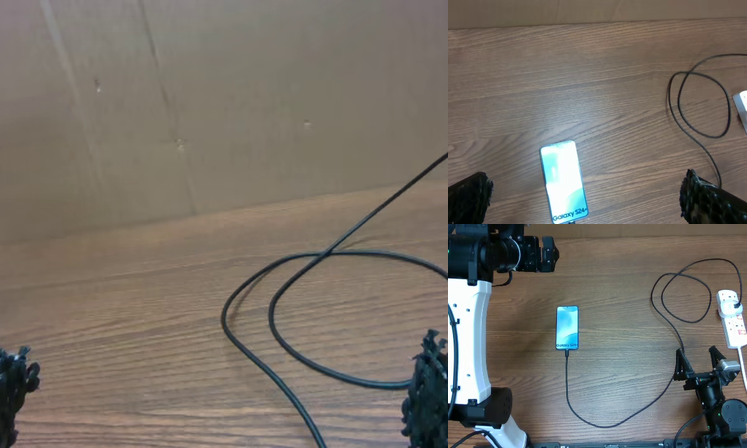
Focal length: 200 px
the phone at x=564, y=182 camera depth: 419 millimeters
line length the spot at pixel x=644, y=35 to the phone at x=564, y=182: 444 millimeters
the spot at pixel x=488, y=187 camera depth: 95 millimeters
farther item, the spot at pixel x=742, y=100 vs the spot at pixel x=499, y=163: the spot at pixel x=742, y=100
